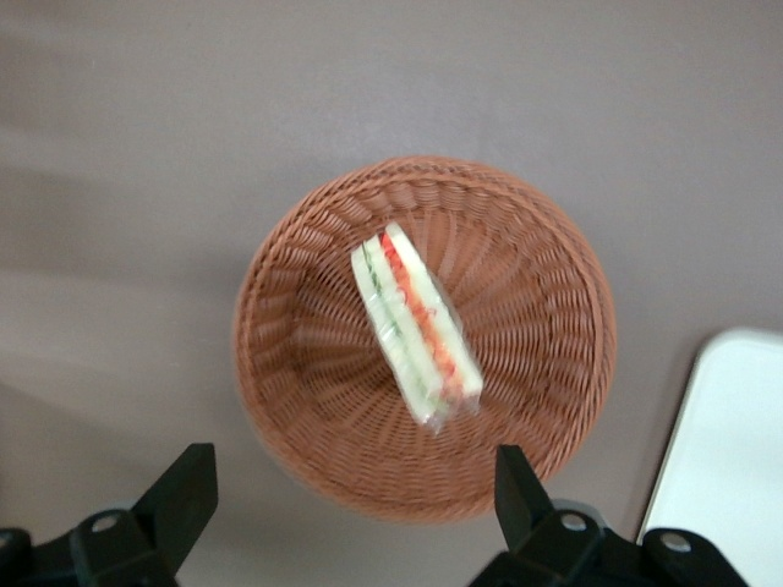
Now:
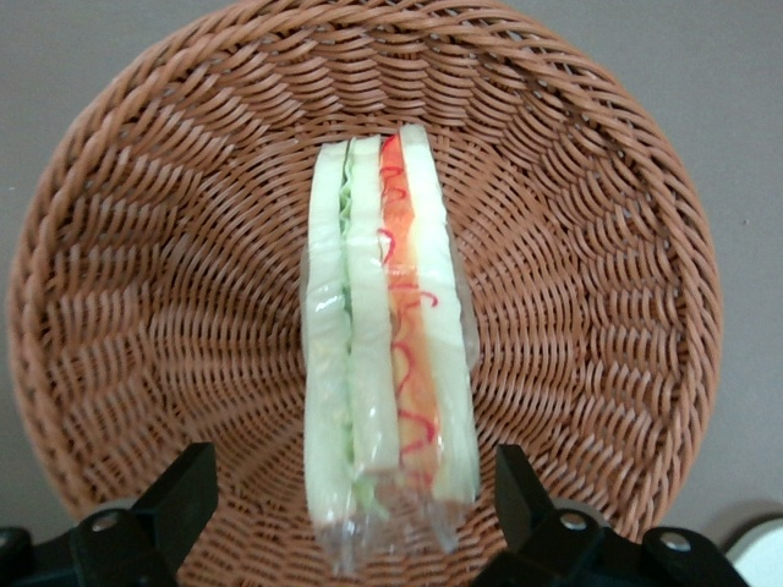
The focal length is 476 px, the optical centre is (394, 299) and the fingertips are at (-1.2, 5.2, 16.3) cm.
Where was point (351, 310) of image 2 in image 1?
[400, 332]
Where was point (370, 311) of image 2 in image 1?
[408, 329]
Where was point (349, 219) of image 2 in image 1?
[381, 288]
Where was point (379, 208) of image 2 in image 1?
[393, 277]
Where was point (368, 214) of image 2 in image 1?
[389, 282]
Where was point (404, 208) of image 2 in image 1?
[404, 272]
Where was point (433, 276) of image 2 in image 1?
[429, 300]
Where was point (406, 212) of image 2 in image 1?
[406, 274]
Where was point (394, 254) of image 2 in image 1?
[409, 297]
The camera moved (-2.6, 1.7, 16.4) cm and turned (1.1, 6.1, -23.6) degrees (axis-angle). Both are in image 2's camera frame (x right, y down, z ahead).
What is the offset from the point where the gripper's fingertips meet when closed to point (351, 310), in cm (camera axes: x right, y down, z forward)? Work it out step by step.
Same point in image 1: (400, 332)
Lens distortion: small
Without the rotation = (400, 332) rotated by (-1.1, -6.1, 23.6) degrees = (335, 330)
Shift in y = 330 - 310 = 20 px
Pixels from centre = 330 - 299 = 31 px
Depth = (focal length · move down - pixels from centre · move ahead) / shift = (476 · 1.7 - 31 · 16.4) / 20 = (809.2 - 508.4) / 20 = 300.8 / 20 = 15.0 cm
Right of the camera = (x - centre x) · depth / focal length = (351 - 394) · 15.0 / 476 = -1.4 cm
Down from the camera = (y - centre y) · depth / focal length = (310 - 299) · 15.0 / 476 = 0.3 cm
Offset = (right, down, depth) - fingertips = (-1.4, 0.3, 15.0) - (-1.2, 5.2, 16.3) = (-0.2, -4.9, -1.3) cm
Between the fingers? no
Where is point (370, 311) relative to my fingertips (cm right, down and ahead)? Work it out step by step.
Same point in image 1: (408, 329)
Lens distortion: small, but the parallax is too slight for a reliable depth
Depth ≈ 15.0 cm
Right of the camera = (x - centre x) · depth / focal length = (370 - 394) · 15.0 / 476 = -0.8 cm
Down from the camera = (y - centre y) · depth / focal length = (311 - 299) · 15.0 / 476 = 0.4 cm
Offset = (right, down, depth) - fingertips = (-0.8, 0.4, 15.0) - (-1.2, 5.2, 16.3) = (0.4, -4.8, -1.3) cm
Between the fingers? no
